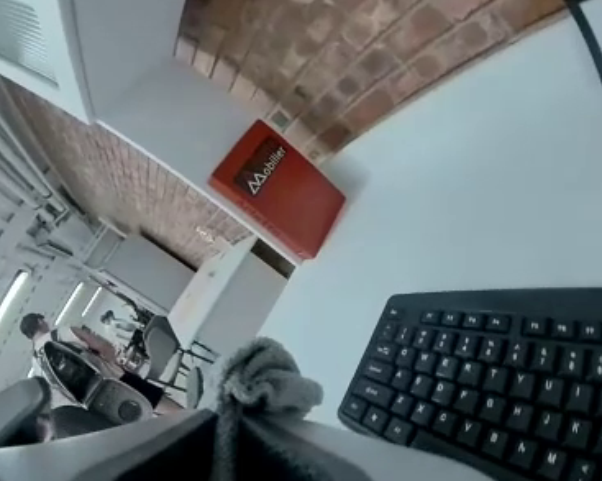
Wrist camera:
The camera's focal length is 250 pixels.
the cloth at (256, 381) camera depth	9.1 cm
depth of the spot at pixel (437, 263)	27.7 cm
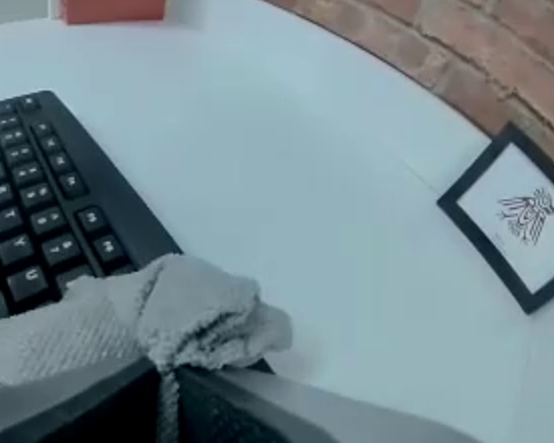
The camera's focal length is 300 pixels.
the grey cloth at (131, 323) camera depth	9.7 cm
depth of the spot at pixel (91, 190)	13.9 cm
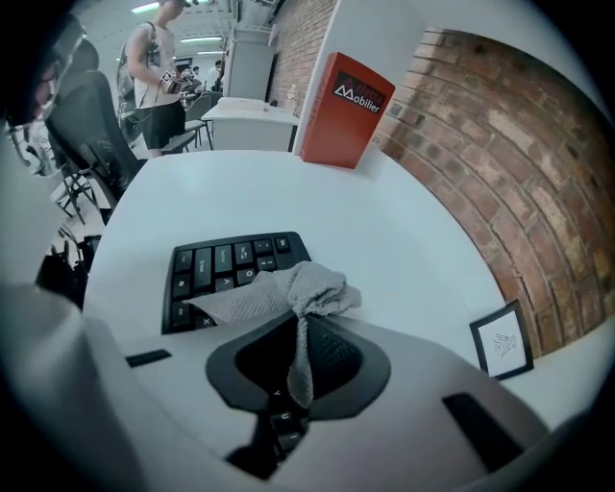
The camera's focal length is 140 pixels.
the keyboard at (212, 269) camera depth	11.7 cm
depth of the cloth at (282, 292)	10.8 cm
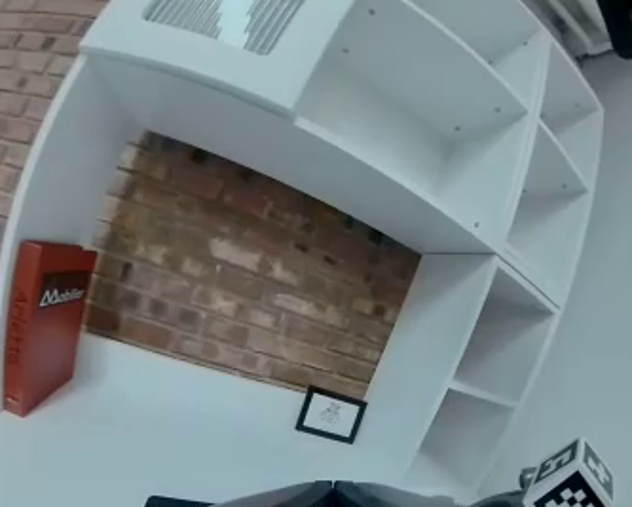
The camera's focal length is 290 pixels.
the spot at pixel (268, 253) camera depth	68.0 cm
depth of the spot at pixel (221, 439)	43.1 cm
